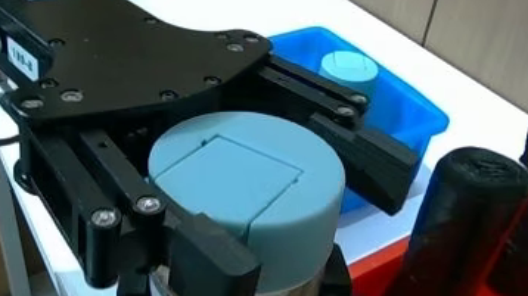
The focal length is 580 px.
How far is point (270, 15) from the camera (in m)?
0.751
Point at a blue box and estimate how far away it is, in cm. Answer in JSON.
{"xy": [401, 112], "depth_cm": 50.3}
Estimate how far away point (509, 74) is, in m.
0.616
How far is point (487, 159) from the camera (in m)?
0.282
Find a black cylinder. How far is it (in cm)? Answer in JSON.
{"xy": [477, 193], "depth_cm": 27.3}
